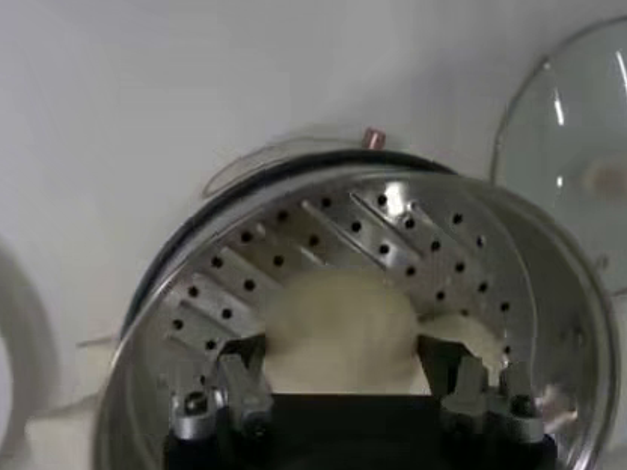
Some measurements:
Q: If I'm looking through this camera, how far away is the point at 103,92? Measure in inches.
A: 15.3 inches
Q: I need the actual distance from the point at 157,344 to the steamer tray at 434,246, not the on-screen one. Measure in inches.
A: 6.8 inches
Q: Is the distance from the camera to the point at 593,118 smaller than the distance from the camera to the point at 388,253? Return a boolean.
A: false
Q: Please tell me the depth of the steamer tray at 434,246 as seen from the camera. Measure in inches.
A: 11.4 inches
